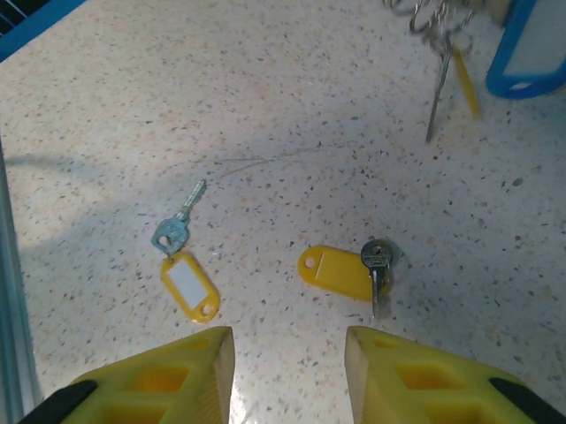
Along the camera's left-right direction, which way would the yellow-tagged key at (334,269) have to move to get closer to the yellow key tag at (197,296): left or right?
Left

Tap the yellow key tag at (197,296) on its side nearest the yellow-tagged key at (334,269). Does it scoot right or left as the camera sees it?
Left

